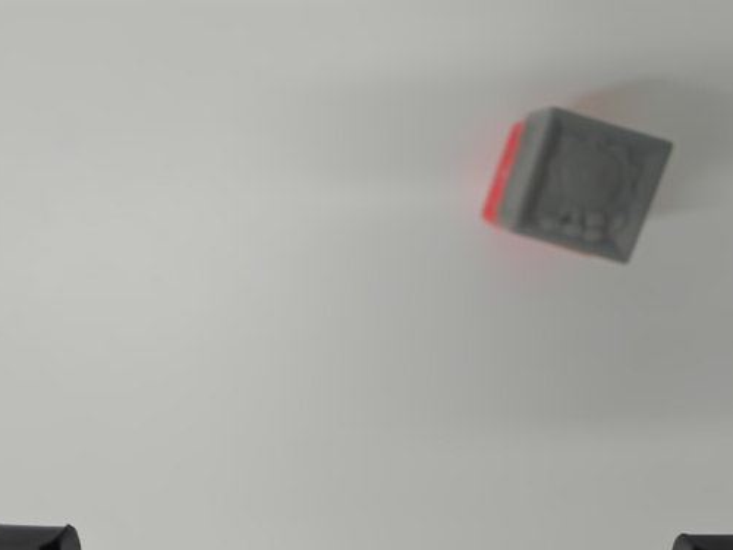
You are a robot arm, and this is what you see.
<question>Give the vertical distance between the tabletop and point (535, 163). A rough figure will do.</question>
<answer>It's 107 millimeters up.</answer>
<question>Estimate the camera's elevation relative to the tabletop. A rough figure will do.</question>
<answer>The camera is at 435 millimeters.</answer>
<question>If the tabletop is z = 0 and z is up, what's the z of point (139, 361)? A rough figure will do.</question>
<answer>Its height is 0 millimeters.</answer>
